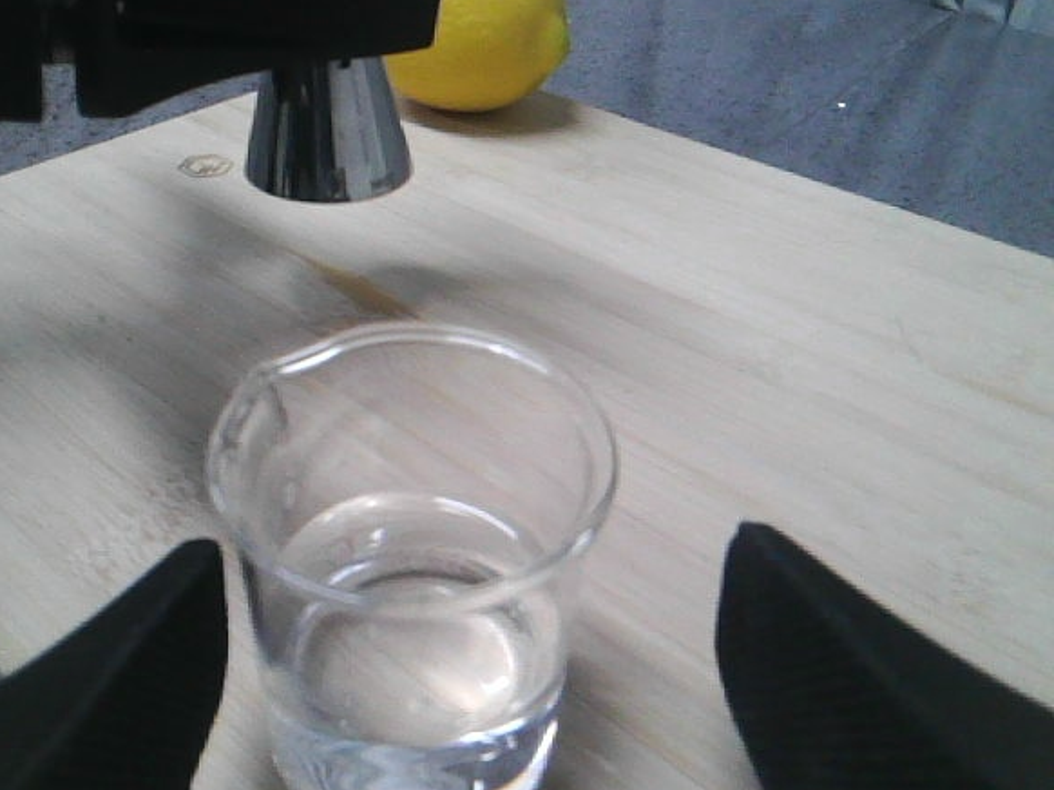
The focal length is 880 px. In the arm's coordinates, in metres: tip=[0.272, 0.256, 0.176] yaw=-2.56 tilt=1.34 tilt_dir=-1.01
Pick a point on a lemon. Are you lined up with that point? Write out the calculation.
Lemon: pixel (500, 35)
Spot straight below the gripper: (483, 643)
Offset right in the image ≈ 0.011 m
Offset up in the image ≈ 0.228 m
Image right, in the arm's axes = (cos(yaw), sin(yaw)) = (cos(-2.56), sin(-2.56)) = (-0.836, -0.549)
Image up, in the arm's axes = (-sin(yaw), cos(yaw)) = (0.549, -0.836)
Move = offset right × image right + offset up × image up = 0.011 × (-0.836, -0.549) + 0.228 × (0.549, -0.836) = (0.116, -0.197) m
New position = tip + move = (0.272, 0.256) + (0.116, -0.197) = (0.388, 0.059) m
Length of the move = √(0.116² + (-0.197)²) = 0.229 m
Lined up (within 0.02 m)? 0.229 ≥ 0.02, so no
